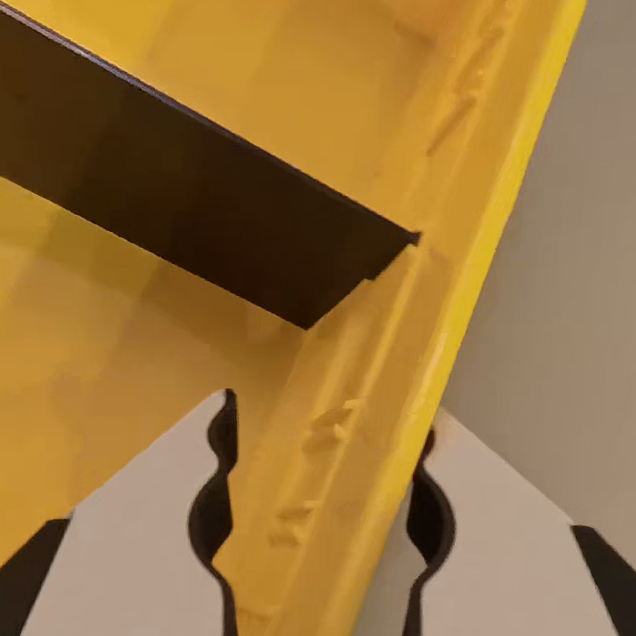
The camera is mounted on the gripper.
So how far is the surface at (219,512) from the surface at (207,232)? I'd say 99 mm.
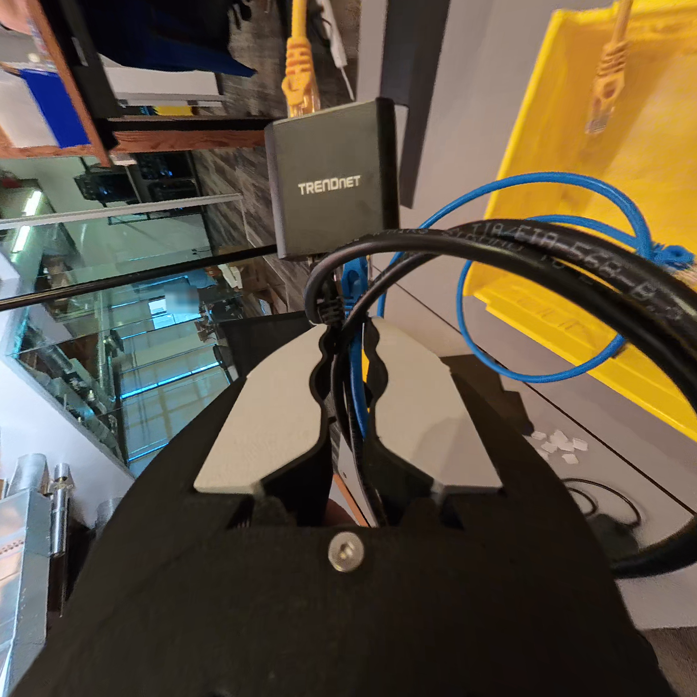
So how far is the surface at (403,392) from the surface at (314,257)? I'd say 78 mm.
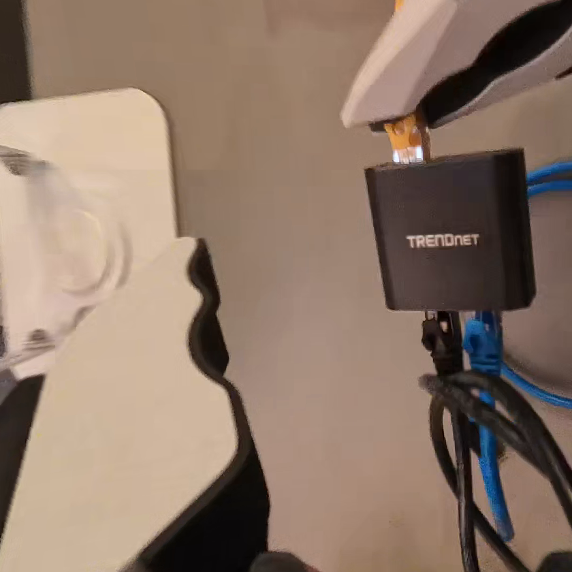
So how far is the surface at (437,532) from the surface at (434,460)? I'd say 51 mm.
